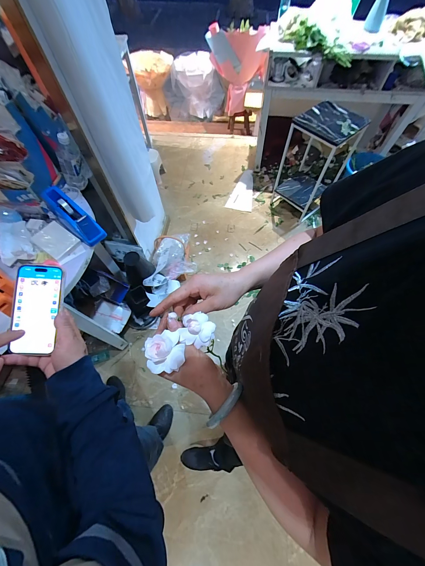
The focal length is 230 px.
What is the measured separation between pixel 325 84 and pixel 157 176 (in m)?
1.251

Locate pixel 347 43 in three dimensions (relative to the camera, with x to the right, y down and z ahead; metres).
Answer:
(0.768, -1.368, 1.311)

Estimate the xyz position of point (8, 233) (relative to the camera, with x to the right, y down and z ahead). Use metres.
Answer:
(-0.645, -0.157, 0.728)

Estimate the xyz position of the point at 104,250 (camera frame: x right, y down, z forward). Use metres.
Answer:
(-0.555, -0.166, 1.181)

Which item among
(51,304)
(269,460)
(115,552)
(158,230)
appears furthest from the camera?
(158,230)

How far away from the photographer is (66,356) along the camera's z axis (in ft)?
1.132

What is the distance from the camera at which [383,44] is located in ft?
4.148

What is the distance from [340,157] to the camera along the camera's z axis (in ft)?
6.253

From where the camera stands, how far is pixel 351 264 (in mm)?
221

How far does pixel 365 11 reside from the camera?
1.332m

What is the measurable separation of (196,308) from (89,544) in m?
0.257

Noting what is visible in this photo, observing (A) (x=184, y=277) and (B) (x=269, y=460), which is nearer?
(B) (x=269, y=460)

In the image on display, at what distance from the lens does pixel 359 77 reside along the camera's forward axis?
1353 mm

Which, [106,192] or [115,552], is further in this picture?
[106,192]

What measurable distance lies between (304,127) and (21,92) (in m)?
1.245

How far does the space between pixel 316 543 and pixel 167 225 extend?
1.660m

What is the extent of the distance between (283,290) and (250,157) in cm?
212.4

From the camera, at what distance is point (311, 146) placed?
1.726 meters

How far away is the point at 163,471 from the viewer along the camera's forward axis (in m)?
1.045

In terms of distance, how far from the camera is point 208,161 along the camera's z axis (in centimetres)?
204.9

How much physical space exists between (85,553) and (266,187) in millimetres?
2032

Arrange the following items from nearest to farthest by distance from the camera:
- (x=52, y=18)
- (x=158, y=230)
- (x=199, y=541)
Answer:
1. (x=52, y=18)
2. (x=199, y=541)
3. (x=158, y=230)

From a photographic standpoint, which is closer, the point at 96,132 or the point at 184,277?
the point at 96,132
